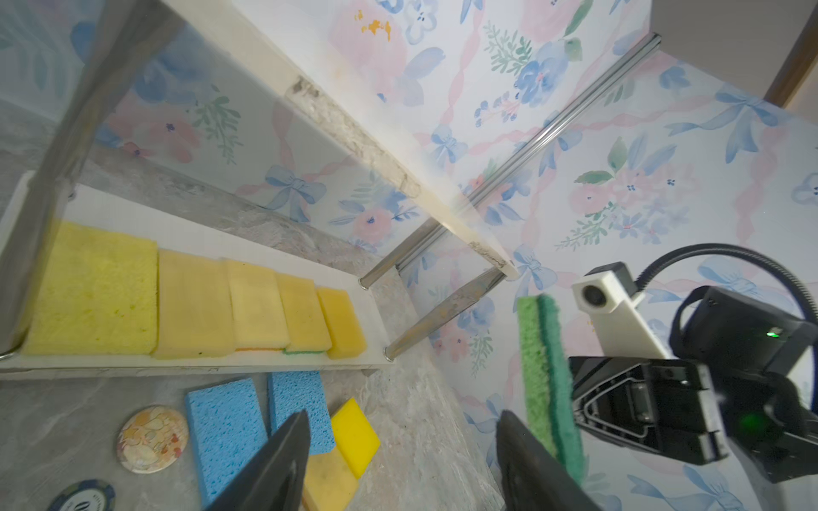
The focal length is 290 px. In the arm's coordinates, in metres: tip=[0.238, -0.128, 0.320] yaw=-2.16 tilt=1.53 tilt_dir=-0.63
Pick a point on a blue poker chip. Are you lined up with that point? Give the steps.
Blue poker chip: pixel (81, 494)
Where the gripper would land if it went straight down: below the image
Gap right in the image ≈ -0.054 m
Gap up in the image ≈ 0.060 m
Image right, in the arm's axes = (cos(yaw), sin(yaw)) = (cos(-2.16), sin(-2.16)) = (-0.556, -0.831)
Image up, in the arm's axes = (-sin(yaw), cos(yaw)) = (0.831, -0.556)
Move = gap right × image right + gap up × image up = -0.054 × (-0.556, -0.831) + 0.060 × (0.831, -0.556) = (0.080, 0.012) m
Target = tip + move = (0.238, -0.128) + (0.080, 0.012) = (0.318, -0.116) m
Distance to move = √(0.080² + 0.012²) = 0.081 m
Lined up (within 0.02 m)? 0.081 ≥ 0.02, so no
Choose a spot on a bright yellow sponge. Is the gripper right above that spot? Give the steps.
Bright yellow sponge: pixel (336, 304)
Where the gripper would land if it went straight down: below the image
Gap right in the image ≈ 0.077 m
Gap up in the image ≈ 0.333 m
Image right, in the arm's axes = (cos(yaw), sin(yaw)) = (cos(-2.16), sin(-2.16)) = (-0.556, -0.831)
Image up, in the arm's axes = (-sin(yaw), cos(yaw)) = (0.831, -0.556)
Move = gap right × image right + gap up × image up = 0.077 × (-0.556, -0.831) + 0.333 × (0.831, -0.556) = (0.234, -0.249) m
Target = tip + move = (0.238, -0.128) + (0.234, -0.249) = (0.472, -0.377) m
Distance to move = √(0.234² + (-0.249)²) = 0.342 m
Lined up (within 0.02 m)? 0.342 ≥ 0.02, so no
